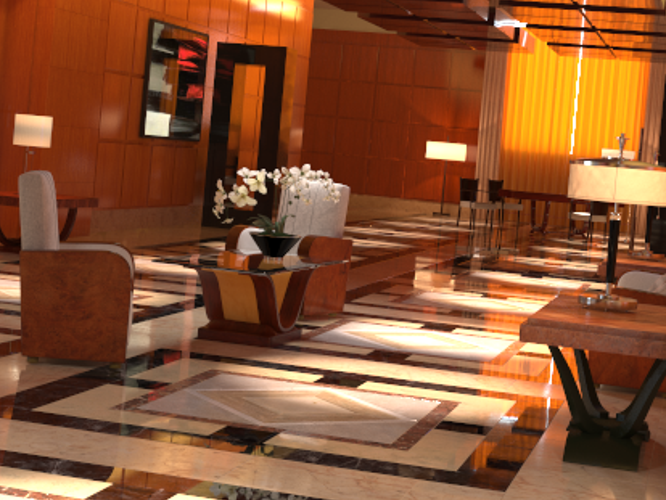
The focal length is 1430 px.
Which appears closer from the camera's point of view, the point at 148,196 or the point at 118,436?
the point at 118,436

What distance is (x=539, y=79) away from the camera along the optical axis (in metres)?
29.4

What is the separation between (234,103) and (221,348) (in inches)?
437

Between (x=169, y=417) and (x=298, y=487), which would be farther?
(x=169, y=417)

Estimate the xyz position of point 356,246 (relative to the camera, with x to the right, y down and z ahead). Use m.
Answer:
(0.29, -0.05, 17.94)

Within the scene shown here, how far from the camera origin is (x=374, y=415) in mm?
6699

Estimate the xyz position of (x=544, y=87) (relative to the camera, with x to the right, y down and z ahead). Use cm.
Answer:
(438, -337, 2934)

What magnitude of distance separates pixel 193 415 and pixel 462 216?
2404cm

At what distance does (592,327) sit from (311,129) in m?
25.2

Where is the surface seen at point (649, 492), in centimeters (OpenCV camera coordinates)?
(123, 94, 560)

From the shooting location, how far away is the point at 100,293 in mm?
7234

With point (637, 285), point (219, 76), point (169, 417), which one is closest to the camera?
point (169, 417)

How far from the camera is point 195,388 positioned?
23.0 ft

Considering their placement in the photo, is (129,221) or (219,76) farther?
(219,76)

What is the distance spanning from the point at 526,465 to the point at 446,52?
24.6 metres

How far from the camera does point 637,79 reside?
94.9ft

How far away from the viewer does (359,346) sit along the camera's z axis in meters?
8.97

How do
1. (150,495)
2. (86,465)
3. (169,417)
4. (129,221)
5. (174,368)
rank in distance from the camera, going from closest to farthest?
1. (150,495)
2. (86,465)
3. (169,417)
4. (174,368)
5. (129,221)

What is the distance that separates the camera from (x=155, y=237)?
16.6m

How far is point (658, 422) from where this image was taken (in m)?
7.20

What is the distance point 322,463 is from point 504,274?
33.8 ft

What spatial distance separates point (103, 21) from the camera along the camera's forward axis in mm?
15568

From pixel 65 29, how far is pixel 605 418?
376 inches
